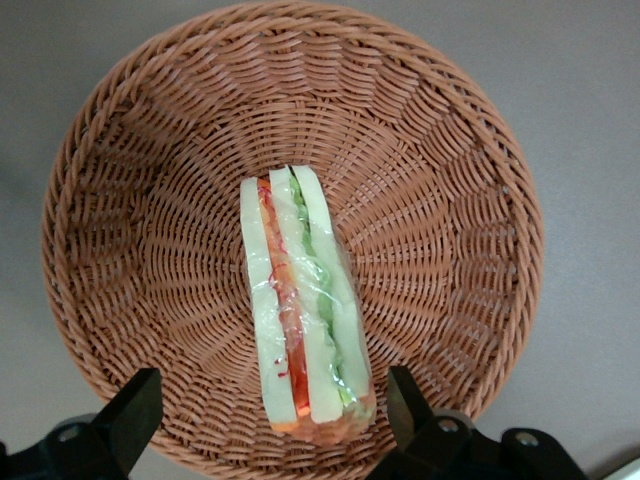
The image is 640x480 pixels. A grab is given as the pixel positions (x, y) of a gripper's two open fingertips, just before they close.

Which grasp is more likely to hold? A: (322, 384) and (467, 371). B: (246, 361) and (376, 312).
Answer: B

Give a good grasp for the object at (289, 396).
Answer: [[244, 354], [377, 315]]

